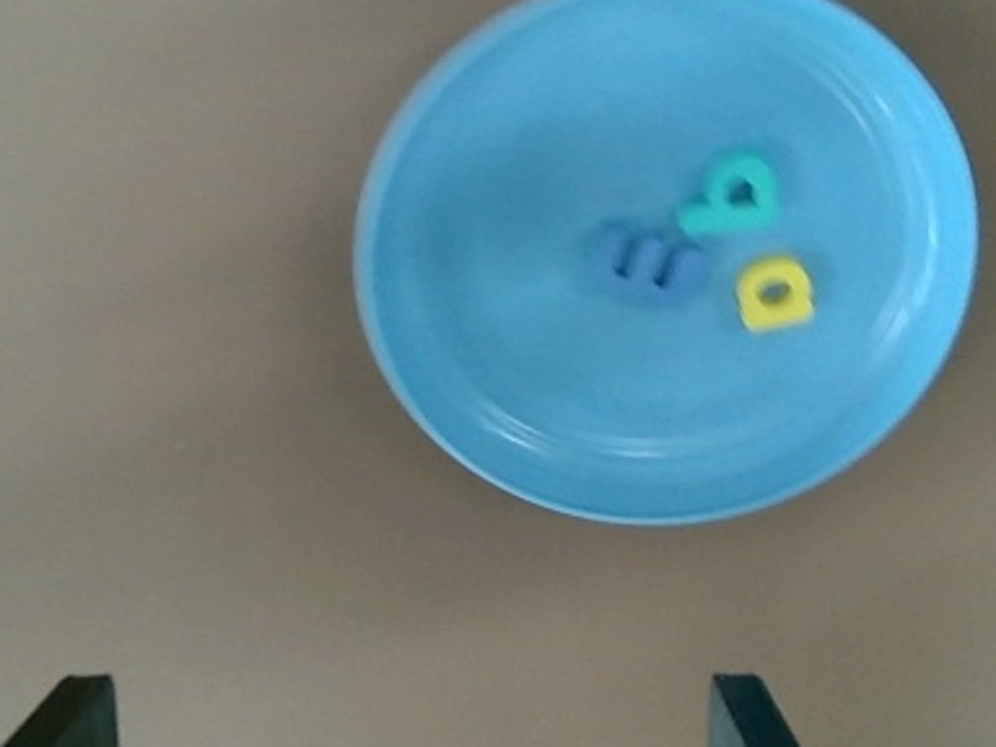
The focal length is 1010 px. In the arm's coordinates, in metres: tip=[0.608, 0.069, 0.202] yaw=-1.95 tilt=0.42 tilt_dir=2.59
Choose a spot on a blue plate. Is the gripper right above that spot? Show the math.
Blue plate: at (501, 201)
Going straight down, the gripper lands at: (490, 217)
Error right in the image: about 0.003 m
Error up in the image: about 0.006 m
Image right, in the arm's axes = (cos(yaw), sin(yaw)) = (cos(-1.95), sin(-1.95)) = (-0.370, -0.929)
Image up, in the arm's axes = (-sin(yaw), cos(yaw)) = (0.929, -0.370)
Move = error right * image right + error up * image up = 0.003 * (-0.370, -0.929) + 0.006 * (0.929, -0.370) = (0.004, -0.005) m
New position = tip + move = (0.608, 0.069) + (0.004, -0.005) = (0.612, 0.064) m
Length of the move = sqrt(0.004^2 + (-0.005)^2) = 0.006 m
Lined up (within 0.02 m)? 0.006 < 0.02, so yes
